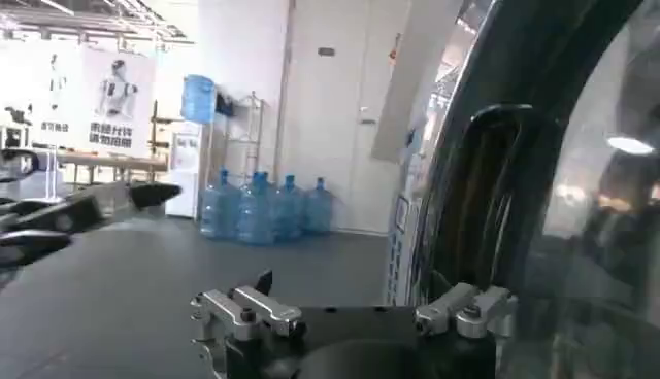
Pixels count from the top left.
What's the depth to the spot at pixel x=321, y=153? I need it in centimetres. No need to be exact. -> 337 cm
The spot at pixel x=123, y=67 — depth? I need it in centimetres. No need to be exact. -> 301 cm
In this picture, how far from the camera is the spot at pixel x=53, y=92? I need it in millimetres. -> 2958 mm
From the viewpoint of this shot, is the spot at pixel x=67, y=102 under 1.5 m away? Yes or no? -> no
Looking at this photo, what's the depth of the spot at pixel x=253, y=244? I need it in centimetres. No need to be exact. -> 254 cm
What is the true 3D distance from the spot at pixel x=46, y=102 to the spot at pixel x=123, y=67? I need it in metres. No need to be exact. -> 0.74 m
